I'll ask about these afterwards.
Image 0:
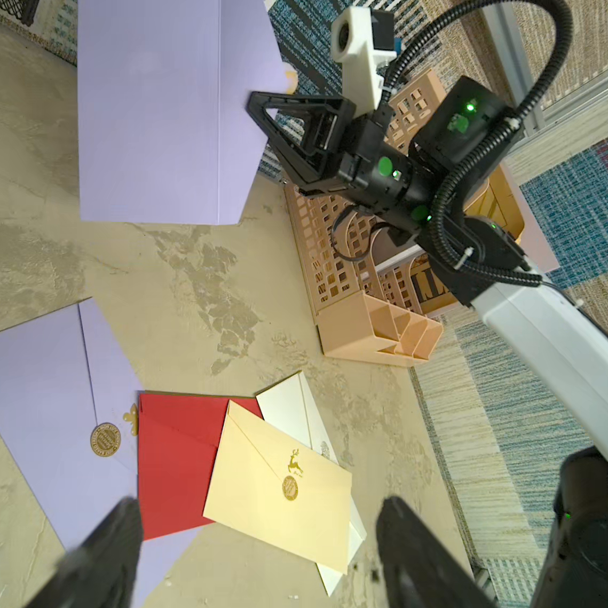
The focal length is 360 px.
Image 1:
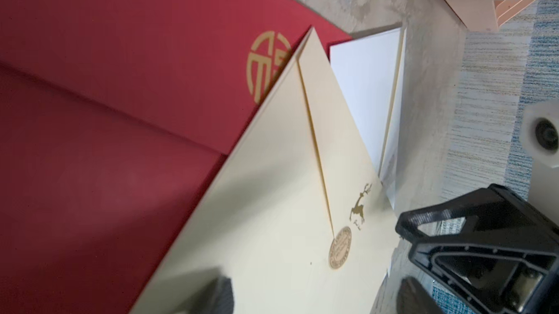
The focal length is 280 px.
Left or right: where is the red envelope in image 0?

left

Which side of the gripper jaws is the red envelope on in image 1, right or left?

left

